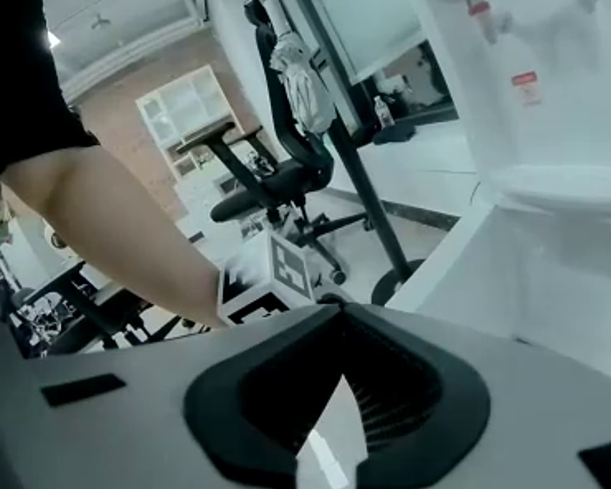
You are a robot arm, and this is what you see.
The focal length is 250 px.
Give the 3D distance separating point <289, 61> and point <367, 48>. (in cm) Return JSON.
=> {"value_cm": 105.2}
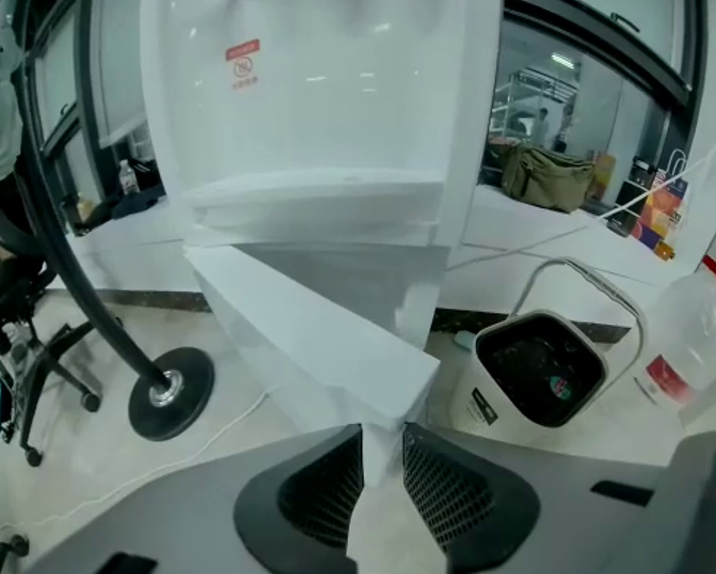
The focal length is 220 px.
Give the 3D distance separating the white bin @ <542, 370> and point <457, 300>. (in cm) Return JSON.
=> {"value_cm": 27.5}
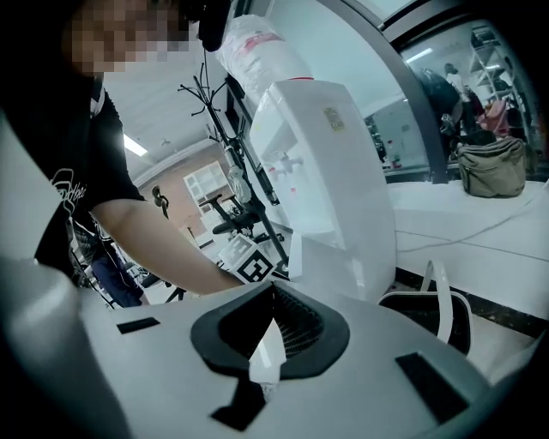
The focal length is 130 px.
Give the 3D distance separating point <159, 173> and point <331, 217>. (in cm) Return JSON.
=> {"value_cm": 450.5}
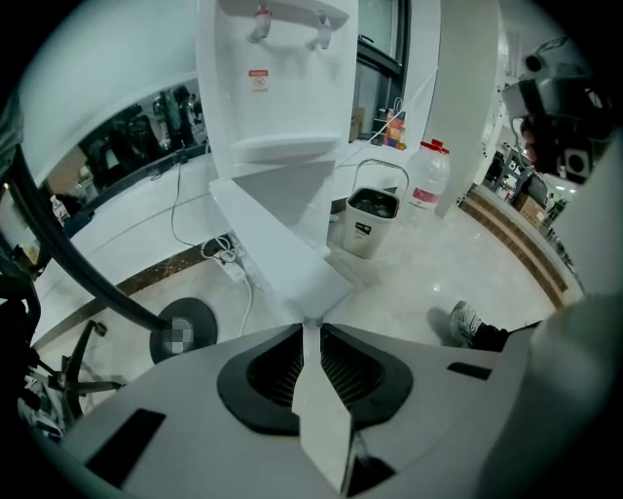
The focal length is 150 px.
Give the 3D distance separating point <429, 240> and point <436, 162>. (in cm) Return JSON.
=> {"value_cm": 43.2}
